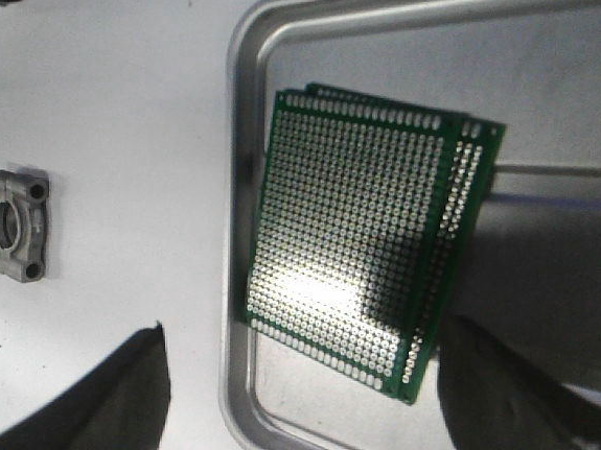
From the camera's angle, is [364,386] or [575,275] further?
[364,386]

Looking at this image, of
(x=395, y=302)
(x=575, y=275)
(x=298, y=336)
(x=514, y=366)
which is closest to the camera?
(x=514, y=366)

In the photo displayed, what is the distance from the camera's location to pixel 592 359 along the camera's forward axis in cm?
12.2

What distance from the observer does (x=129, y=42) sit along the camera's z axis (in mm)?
211

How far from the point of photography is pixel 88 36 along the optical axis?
0.744 feet

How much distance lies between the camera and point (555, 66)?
12.1cm

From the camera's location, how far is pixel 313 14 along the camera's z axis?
154 mm

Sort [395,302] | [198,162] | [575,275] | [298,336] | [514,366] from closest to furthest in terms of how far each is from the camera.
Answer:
1. [514,366]
2. [575,275]
3. [395,302]
4. [298,336]
5. [198,162]

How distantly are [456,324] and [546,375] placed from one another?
0.023 meters

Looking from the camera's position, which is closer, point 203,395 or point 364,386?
point 364,386

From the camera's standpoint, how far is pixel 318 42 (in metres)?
0.156

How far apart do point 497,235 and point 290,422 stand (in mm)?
95

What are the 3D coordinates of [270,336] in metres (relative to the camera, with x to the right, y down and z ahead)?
(-0.010, 0.038, 0.178)

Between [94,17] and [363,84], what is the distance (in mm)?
140

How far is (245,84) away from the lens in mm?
169

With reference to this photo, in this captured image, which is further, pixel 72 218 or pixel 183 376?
pixel 72 218

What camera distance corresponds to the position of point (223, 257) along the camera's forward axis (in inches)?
7.54

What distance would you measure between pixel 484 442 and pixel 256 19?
130mm

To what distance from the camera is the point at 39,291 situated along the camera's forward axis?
270 mm

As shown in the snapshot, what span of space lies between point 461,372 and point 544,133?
2.39 inches

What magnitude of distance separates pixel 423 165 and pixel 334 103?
0.110 feet

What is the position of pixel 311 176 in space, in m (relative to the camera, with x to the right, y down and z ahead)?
(0.004, -0.015, 0.161)

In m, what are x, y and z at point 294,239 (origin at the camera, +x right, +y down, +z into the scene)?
(-0.002, 0.005, 0.167)
